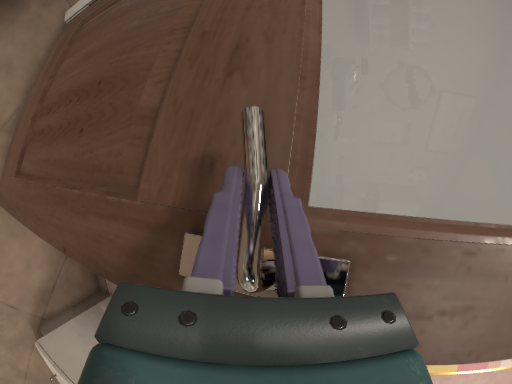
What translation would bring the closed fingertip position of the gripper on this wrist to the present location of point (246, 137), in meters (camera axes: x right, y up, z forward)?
(-0.006, 0.027, -0.008)

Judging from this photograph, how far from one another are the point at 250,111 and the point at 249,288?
11.5 cm

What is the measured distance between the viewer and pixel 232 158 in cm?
23.3

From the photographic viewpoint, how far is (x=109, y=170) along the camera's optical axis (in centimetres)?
30.9

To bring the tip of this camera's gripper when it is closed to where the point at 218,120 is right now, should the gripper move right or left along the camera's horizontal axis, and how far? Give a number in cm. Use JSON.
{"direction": "left", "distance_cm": 3.8}

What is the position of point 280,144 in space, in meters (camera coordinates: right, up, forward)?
(0.022, 0.042, 0.219)

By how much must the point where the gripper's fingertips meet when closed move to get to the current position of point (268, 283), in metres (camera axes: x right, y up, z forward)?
(0.008, -0.069, -0.010)

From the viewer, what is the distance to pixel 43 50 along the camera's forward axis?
2.079ft

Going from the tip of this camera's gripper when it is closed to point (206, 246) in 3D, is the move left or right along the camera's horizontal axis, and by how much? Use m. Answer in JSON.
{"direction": "left", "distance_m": 0.018}

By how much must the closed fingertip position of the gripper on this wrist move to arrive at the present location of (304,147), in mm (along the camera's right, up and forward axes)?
(43, 31, 50)

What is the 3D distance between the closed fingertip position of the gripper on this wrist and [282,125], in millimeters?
79

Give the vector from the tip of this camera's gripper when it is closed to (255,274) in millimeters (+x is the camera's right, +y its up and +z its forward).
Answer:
(0, -56, -29)

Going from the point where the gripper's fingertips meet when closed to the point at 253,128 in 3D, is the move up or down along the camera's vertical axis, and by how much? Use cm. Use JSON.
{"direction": "up", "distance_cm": 3.3}

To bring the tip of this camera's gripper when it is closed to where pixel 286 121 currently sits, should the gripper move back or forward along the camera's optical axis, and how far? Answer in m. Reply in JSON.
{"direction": "forward", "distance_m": 0.054}

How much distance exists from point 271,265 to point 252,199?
2.63 inches

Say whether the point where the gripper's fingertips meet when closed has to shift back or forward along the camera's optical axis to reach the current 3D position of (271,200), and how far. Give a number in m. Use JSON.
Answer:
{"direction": "back", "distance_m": 0.028}

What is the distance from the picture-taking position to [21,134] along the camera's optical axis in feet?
1.754

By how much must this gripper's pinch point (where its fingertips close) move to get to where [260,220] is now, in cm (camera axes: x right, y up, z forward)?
(0.3, -2.5, -2.4)

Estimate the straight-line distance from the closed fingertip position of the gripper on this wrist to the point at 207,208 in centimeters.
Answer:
8.1
